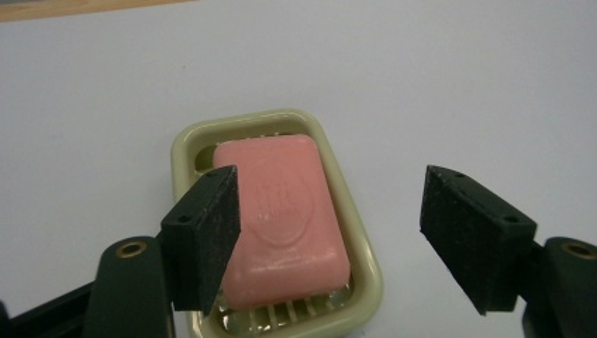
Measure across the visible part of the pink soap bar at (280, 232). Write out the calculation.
Physical span ≈ 7.5 cm
Opposite edges: (269, 136), (288, 299)
Apparent span = √((288 − 269)² + (299 − 136)²) = 164 px
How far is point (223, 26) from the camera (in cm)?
26.7
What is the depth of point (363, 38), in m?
0.275
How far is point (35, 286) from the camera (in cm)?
14.9
